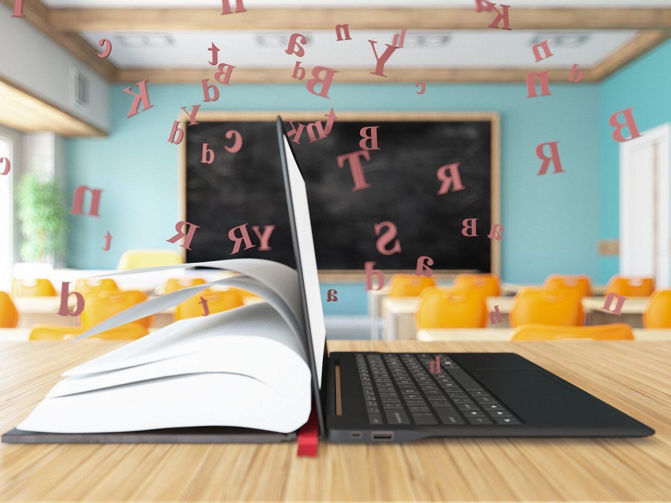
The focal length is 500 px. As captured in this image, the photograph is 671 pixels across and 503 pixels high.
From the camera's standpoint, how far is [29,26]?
4606 mm

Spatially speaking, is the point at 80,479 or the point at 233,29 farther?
the point at 233,29

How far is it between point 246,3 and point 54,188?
307 cm

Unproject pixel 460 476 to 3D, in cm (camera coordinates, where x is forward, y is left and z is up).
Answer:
(37, -9, -17)

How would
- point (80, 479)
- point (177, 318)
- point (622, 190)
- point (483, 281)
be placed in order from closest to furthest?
point (80, 479), point (177, 318), point (483, 281), point (622, 190)

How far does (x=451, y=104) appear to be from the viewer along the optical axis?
6.36m

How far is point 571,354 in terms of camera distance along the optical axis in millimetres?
817

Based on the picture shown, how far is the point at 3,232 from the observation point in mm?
5722

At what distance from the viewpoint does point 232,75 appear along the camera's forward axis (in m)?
6.13

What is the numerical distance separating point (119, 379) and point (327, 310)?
592 cm

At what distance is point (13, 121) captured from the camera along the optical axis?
5.58 metres

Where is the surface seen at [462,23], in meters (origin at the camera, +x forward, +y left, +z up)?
(4.72, -1.19, 2.14)

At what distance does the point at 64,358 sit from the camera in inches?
30.8

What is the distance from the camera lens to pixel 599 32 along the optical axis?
5277 millimetres

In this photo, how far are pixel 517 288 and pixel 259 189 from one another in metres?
3.39

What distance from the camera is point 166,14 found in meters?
4.72

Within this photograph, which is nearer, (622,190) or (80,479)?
(80,479)

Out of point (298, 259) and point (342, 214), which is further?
point (342, 214)

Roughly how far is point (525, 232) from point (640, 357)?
19.5 feet

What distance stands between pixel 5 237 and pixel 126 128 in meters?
1.88

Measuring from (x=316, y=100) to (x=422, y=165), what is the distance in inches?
61.8

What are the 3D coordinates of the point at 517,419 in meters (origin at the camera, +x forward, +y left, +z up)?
(0.46, -0.16, -0.15)

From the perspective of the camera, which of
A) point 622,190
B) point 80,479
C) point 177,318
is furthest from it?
point 622,190
